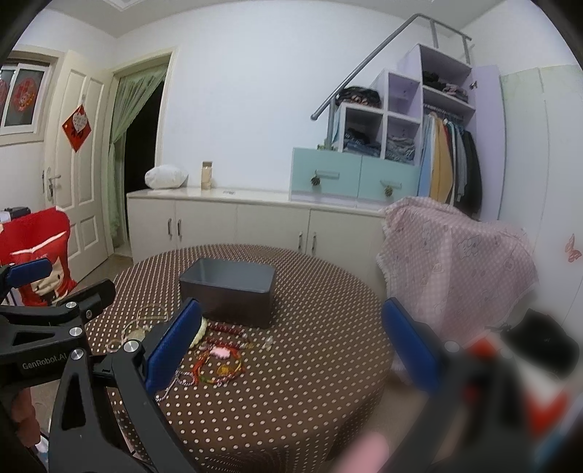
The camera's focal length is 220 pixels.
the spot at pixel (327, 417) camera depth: 178 mm
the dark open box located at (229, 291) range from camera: 298 mm
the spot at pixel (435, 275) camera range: 680 mm
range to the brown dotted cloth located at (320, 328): 326 mm
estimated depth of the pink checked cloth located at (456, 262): 667 mm
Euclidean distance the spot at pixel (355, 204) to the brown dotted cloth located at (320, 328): 975 mm
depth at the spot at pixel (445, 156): 999 mm
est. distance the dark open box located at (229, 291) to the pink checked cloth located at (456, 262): 789 mm
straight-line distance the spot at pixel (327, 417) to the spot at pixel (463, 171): 1411 mm
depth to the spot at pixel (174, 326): 81 mm
